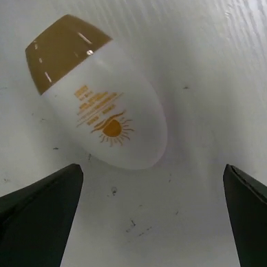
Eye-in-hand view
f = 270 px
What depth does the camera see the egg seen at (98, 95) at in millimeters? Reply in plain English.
From the look of it, the egg seen at (98, 95) is 149 mm from the camera.

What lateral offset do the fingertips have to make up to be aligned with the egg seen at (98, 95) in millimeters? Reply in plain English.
The horizontal offset in the image from the tool tip to the egg seen at (98, 95) is 30 mm to the left.

